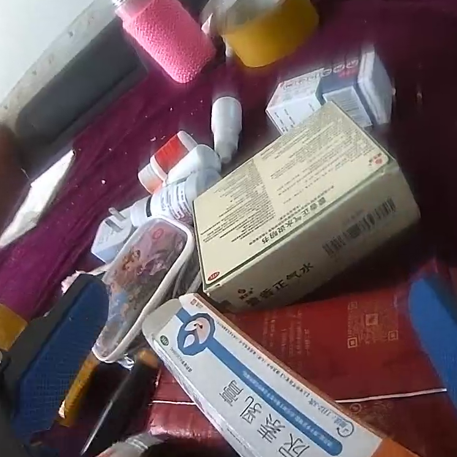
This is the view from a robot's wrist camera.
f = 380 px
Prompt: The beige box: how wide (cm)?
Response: Just about 10.0 cm.

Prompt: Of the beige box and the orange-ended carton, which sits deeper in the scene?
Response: The beige box lies farther out.

